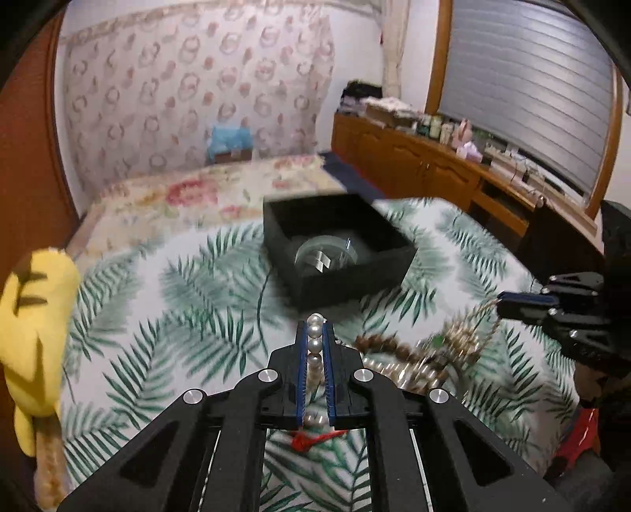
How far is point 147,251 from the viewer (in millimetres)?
261

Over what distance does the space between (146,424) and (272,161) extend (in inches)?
54.27

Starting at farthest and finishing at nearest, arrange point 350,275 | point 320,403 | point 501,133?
point 501,133
point 350,275
point 320,403

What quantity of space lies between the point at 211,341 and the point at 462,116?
206.4cm

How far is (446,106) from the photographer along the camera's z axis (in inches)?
55.55

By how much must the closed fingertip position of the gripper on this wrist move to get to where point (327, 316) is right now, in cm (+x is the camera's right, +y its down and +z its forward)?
(1.2, 1.1, 9.6)

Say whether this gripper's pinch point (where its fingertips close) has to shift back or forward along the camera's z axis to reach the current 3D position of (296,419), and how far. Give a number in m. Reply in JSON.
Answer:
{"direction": "back", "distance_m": 0.064}

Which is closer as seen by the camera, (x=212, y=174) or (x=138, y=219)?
(x=138, y=219)

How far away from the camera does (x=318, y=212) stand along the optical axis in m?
0.301

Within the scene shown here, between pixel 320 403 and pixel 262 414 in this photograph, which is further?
pixel 320 403

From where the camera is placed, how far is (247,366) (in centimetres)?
18.0

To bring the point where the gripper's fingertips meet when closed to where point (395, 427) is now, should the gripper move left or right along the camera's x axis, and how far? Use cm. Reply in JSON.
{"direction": "right", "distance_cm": 2.3}

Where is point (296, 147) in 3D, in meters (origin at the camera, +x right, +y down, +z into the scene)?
(-0.170, -1.087, 1.995)

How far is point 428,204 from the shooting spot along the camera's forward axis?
0.439 m

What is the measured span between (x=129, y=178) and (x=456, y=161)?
92.39 inches

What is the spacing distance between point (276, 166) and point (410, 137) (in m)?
0.914

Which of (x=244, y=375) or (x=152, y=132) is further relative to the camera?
(x=152, y=132)

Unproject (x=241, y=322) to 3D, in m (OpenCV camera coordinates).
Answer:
(-0.068, 0.050, 0.211)

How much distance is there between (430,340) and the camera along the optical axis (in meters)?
0.212

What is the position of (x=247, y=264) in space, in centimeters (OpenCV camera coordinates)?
(-7.6, -0.4, 26.6)

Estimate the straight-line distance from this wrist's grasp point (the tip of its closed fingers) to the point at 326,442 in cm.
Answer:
9.2

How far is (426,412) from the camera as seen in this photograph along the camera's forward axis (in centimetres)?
6.1

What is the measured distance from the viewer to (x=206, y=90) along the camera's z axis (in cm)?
135.2

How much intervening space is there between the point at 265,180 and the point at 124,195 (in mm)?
726

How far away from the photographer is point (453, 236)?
14.27 inches

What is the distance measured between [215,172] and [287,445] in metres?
1.285

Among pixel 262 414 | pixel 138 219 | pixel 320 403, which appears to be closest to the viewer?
pixel 262 414
